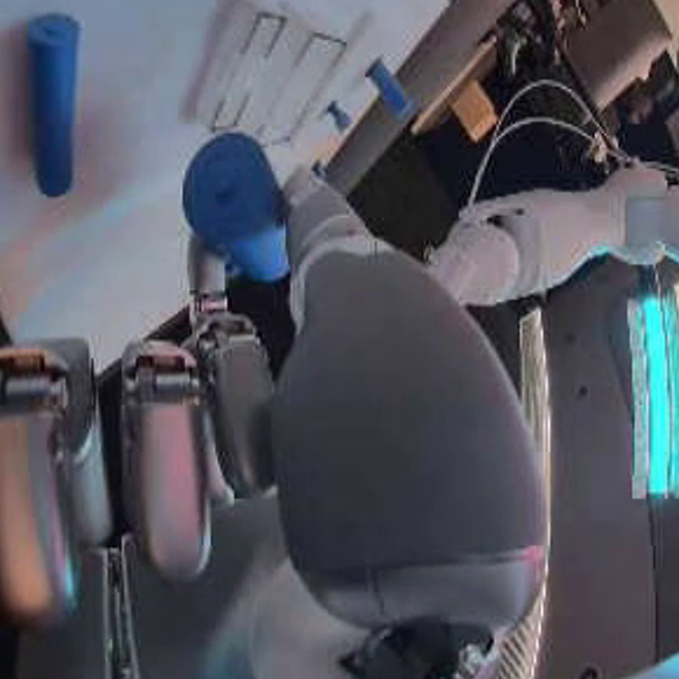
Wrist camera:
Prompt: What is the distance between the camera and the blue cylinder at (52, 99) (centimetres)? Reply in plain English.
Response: Looking through the camera, the blue cylinder at (52, 99) is about 5.0 centimetres away.

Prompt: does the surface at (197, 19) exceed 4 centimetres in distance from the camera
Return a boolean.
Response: true

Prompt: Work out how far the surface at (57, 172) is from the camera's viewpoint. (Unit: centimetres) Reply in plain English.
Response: The surface at (57, 172) lies at roughly 6.7 centimetres from the camera.

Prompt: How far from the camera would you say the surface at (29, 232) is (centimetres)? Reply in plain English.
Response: The scene depth at the surface at (29, 232) is 8.7 centimetres.

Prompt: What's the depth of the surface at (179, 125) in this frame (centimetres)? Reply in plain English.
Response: Seen from the camera, the surface at (179, 125) lies at a depth of 12.5 centimetres.

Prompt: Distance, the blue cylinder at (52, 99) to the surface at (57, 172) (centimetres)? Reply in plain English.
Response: The straight-line distance between the blue cylinder at (52, 99) and the surface at (57, 172) is 2.4 centimetres.

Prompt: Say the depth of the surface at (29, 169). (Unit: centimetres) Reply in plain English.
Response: In camera coordinates, the surface at (29, 169) has a depth of 6.9 centimetres.

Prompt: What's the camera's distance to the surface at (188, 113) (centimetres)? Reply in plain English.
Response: The distance between the lens and the surface at (188, 113) is 12.5 centimetres.

